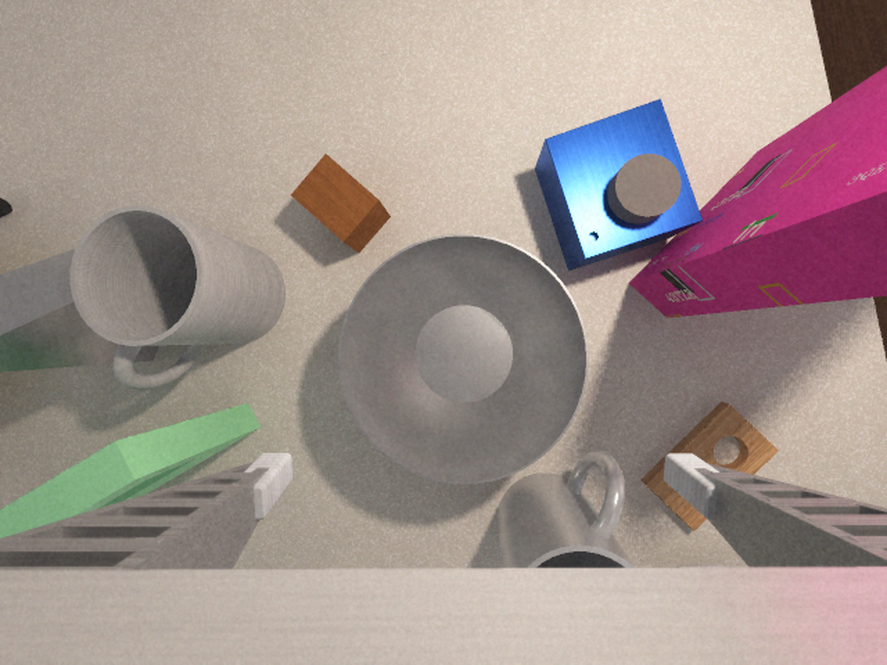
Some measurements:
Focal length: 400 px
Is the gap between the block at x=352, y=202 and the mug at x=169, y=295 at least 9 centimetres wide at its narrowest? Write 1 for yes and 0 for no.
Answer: 0
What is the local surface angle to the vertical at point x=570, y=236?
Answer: 1°
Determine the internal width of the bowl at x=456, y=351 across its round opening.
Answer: 15 centimetres
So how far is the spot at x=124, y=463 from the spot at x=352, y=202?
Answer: 20 centimetres
